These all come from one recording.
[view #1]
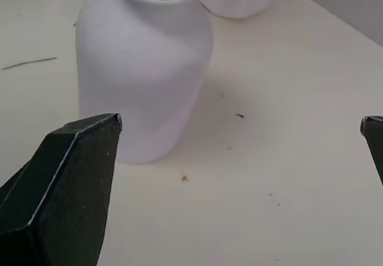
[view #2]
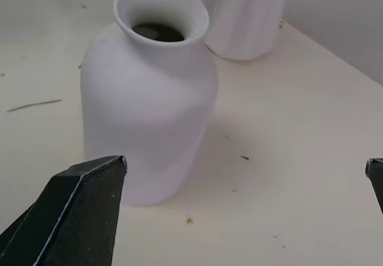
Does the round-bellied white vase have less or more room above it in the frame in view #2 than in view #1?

more

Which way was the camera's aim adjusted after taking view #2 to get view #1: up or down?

down

